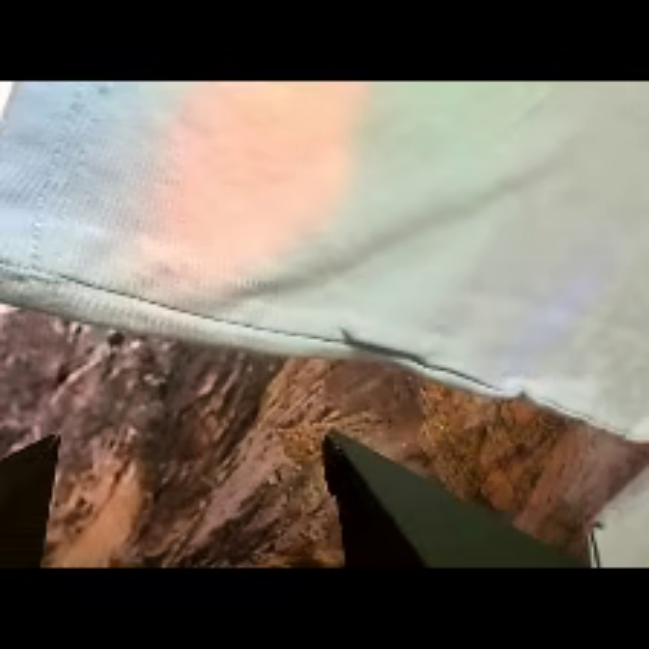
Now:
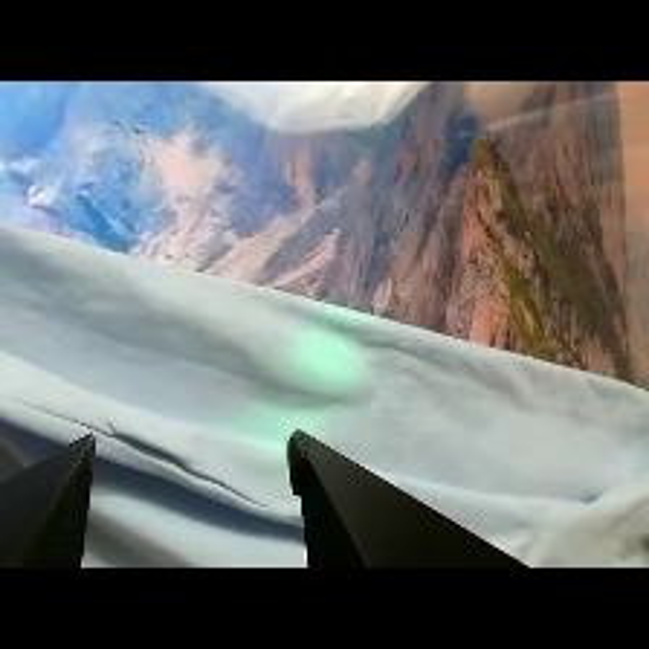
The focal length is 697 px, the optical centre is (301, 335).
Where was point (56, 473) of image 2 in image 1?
on the gripper
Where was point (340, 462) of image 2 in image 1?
on the gripper
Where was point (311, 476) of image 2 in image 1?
on the gripper
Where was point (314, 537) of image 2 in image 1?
on the gripper
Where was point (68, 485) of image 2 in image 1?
on the gripper
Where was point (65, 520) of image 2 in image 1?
on the gripper
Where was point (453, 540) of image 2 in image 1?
on the gripper
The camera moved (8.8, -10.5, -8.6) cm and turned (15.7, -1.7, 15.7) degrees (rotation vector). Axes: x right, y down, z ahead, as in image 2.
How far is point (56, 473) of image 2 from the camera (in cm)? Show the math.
Match in image 1: it moves with the camera, so can't triangulate
Estimated depth ≈ 13.2 cm
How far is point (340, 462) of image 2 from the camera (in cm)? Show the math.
Match in image 1: it moves with the camera, so can't triangulate
Estimated depth ≈ 14.4 cm
